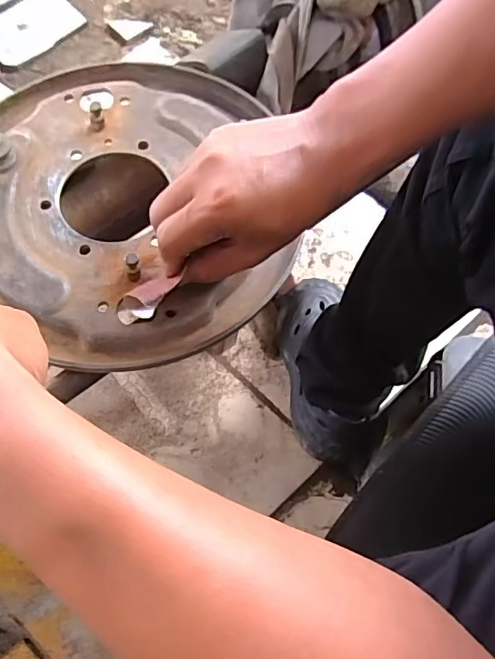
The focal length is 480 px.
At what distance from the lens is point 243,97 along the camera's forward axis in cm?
51.0

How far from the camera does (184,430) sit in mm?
700

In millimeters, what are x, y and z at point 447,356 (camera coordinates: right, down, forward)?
(198, 46, 567)

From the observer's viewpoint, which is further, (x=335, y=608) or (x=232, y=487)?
(x=232, y=487)

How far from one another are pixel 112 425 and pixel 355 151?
1.624 feet

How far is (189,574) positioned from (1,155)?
399 mm

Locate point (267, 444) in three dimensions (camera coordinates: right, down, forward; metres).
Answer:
(0.027, 0.179, 0.708)

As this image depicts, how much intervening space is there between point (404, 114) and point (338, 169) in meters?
0.038

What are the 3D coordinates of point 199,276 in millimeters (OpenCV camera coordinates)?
(-38, -28, 364)

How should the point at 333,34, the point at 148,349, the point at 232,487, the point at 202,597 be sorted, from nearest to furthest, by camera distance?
the point at 202,597 → the point at 148,349 → the point at 333,34 → the point at 232,487

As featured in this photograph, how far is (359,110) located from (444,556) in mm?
252

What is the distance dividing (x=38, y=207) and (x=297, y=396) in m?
0.432

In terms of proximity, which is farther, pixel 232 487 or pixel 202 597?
pixel 232 487

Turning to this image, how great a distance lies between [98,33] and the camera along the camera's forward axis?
109.2 cm

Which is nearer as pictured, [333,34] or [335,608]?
[335,608]

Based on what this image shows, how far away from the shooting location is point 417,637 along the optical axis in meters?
0.139

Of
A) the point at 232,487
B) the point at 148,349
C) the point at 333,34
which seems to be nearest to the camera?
the point at 148,349

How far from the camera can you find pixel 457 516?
46.6cm

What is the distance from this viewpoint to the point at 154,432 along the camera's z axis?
69.1 cm

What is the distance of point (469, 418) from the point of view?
1.701ft

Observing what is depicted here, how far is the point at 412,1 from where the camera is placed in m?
0.575

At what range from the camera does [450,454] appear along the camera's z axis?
493 millimetres

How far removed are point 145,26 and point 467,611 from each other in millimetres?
1153
